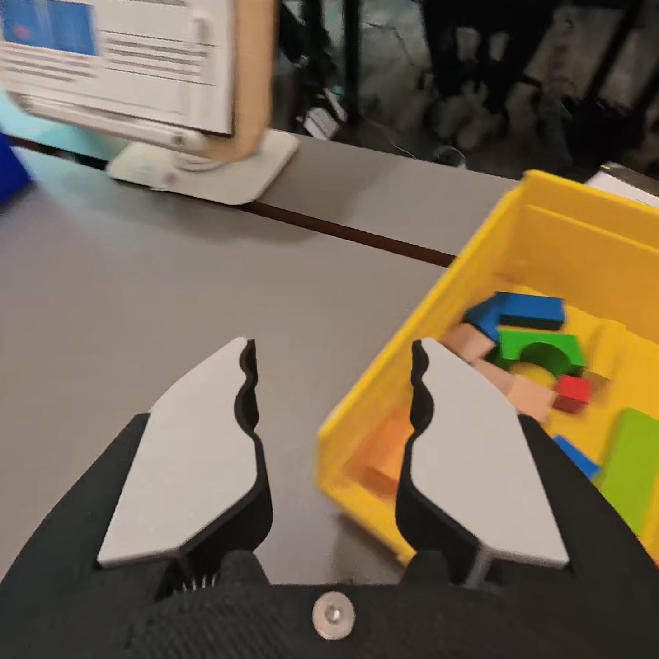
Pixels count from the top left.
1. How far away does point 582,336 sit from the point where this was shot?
32.5 cm
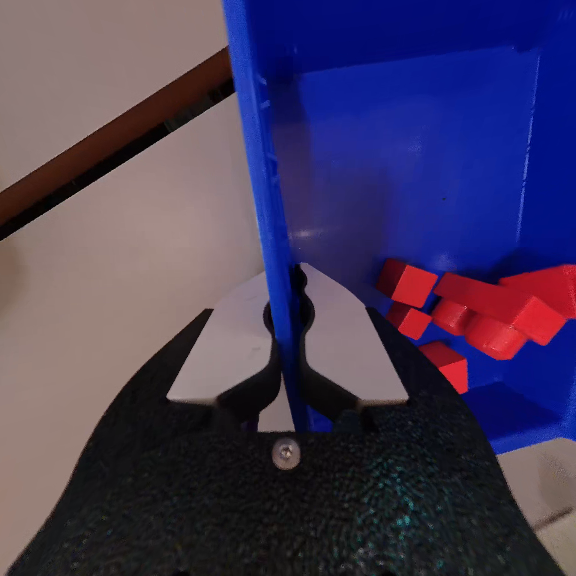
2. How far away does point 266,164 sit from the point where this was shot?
7.4 cm
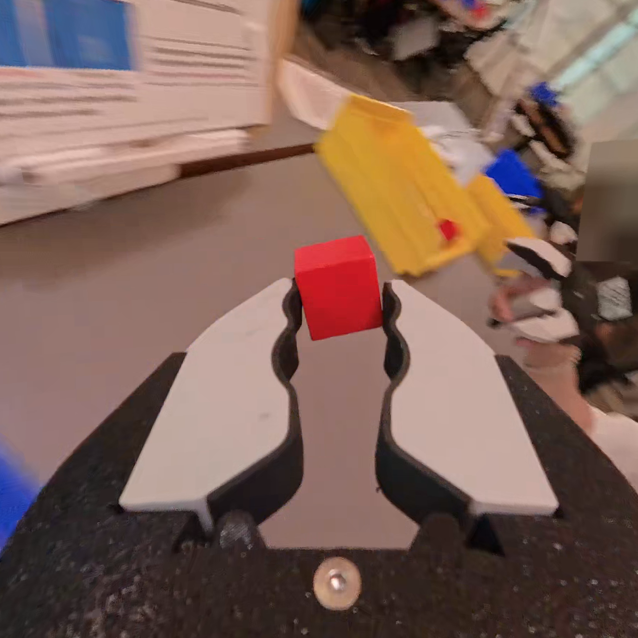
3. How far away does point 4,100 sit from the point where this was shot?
21.3 cm
